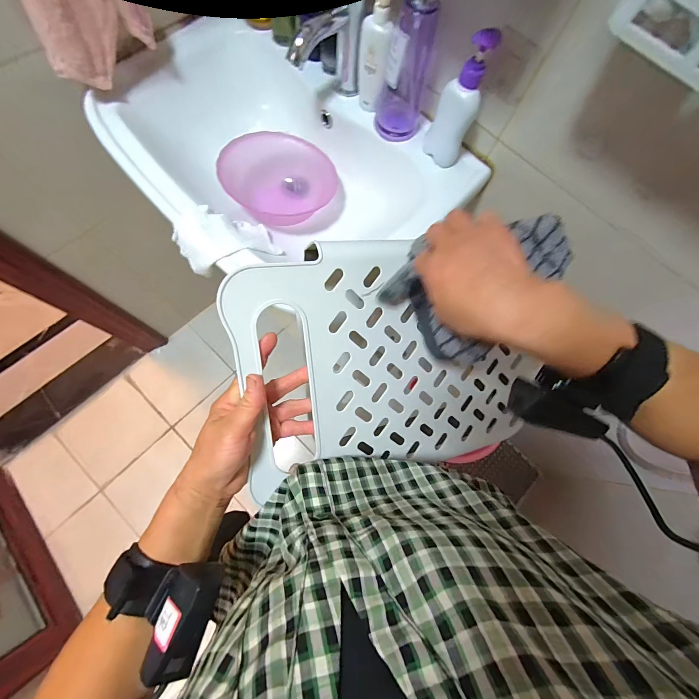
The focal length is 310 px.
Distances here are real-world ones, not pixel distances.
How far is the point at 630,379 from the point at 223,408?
0.30 m

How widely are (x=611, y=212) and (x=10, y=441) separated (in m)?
1.81

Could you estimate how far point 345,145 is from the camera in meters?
0.58

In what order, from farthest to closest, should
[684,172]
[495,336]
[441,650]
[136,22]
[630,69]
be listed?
[136,22]
[684,172]
[630,69]
[495,336]
[441,650]

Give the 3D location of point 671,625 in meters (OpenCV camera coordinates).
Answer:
(0.154, 0.133, 0.147)

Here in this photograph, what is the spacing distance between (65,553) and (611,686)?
146.3 cm

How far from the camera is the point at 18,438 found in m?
1.10

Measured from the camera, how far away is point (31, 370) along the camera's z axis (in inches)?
45.39

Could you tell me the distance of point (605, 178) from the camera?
424 mm

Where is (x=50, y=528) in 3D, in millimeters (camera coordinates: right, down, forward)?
(-1018, 607, 1043)

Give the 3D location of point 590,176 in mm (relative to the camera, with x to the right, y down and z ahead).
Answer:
(339, -243, 431)

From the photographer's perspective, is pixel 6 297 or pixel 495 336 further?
pixel 6 297

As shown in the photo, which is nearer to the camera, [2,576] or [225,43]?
[225,43]

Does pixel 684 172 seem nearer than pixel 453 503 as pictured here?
No

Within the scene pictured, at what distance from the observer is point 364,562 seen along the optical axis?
180 millimetres

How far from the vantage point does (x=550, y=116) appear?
1.338 feet

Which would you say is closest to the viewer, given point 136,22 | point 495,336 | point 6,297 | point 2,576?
point 495,336

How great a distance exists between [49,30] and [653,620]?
794 mm

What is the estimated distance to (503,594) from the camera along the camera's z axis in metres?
0.15

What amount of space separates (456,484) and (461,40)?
21.70 inches

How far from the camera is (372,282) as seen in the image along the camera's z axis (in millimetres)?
295

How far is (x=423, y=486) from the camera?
0.879 feet

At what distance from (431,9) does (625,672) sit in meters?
0.60
